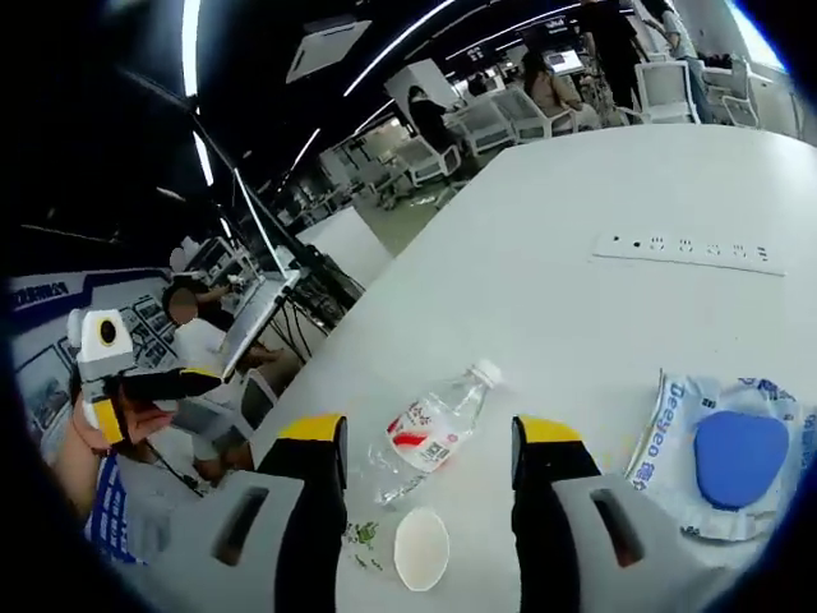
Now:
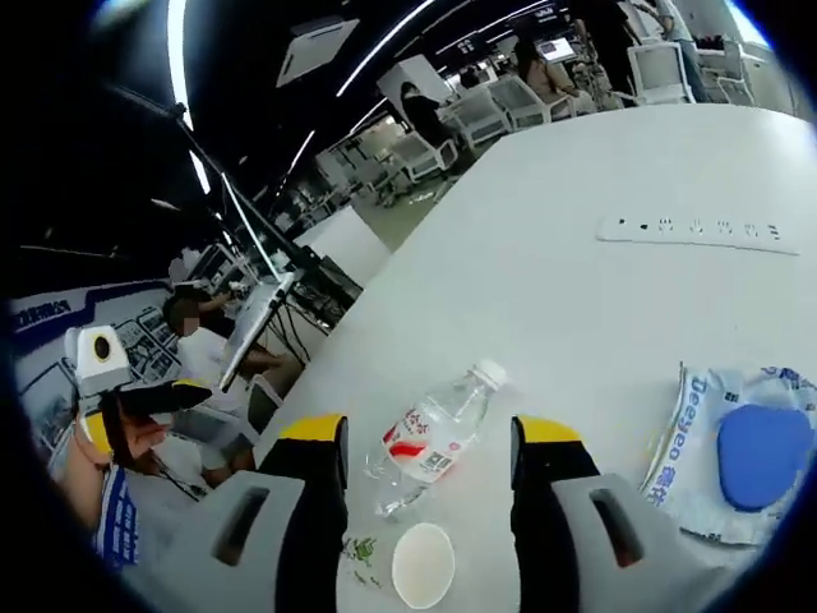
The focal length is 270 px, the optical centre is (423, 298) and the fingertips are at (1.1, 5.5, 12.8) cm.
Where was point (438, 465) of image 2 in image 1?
[437, 455]
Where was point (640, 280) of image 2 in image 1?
[630, 294]
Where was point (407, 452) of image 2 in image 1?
[410, 442]
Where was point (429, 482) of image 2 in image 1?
[428, 471]
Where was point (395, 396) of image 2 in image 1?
[393, 396]
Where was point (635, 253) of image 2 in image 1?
[629, 269]
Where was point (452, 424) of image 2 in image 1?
[452, 417]
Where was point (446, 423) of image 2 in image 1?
[446, 416]
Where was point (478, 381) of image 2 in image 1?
[477, 380]
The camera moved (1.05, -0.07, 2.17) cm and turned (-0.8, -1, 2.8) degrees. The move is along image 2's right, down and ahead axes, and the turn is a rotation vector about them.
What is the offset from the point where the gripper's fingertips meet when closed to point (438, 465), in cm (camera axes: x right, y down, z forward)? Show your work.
Match in image 1: (437, 455)
Lens distortion: too large to triangulate
Depth by eye ≈ 18.3 cm
Right of the camera ≈ 1.2 cm
Down from the camera ≈ 13.2 cm
Offset = (right, down, depth) − fingertips = (1.2, 13.2, 18.3) − (1.1, 5.5, 12.8) = (0.1, 7.7, 5.5) cm
If I closed now, would that point be between the fingertips? no
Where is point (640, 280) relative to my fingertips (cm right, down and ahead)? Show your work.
Match in image 1: (630, 294)
Lens distortion: too large to triangulate
Depth by eye ≈ 20.2 cm
Right of the camera ≈ 21.4 cm
Down from the camera ≈ -1.8 cm
Offset = (right, down, depth) − fingertips = (21.4, -1.8, 20.2) − (1.1, 5.5, 12.8) = (20.3, -7.3, 7.4) cm
If I closed now, would that point be between the fingertips? no
